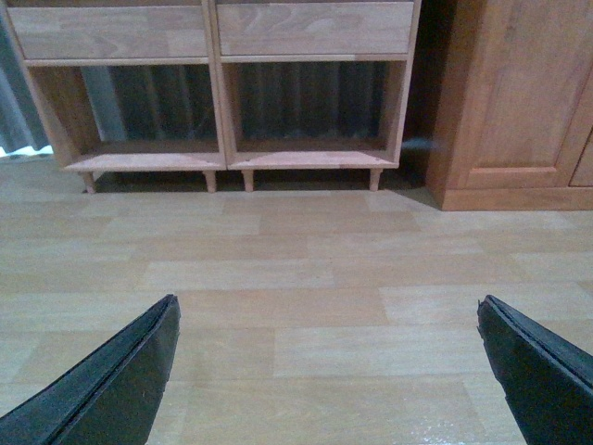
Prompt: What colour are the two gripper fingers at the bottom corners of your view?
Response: Dark grey to black

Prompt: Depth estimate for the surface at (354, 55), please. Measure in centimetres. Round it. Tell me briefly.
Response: Relative to the camera, the surface at (354, 55) sits at a depth of 109cm.

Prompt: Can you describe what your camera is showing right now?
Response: I see an empty, pale wood-plank floor with two light wooden shelf units on short legs and a browner wooden cabinet along the far side, and two dark gripper fingers at the lower corners.

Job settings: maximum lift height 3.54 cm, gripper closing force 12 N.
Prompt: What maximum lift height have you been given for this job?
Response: The maximum lift height is 3.54 cm.

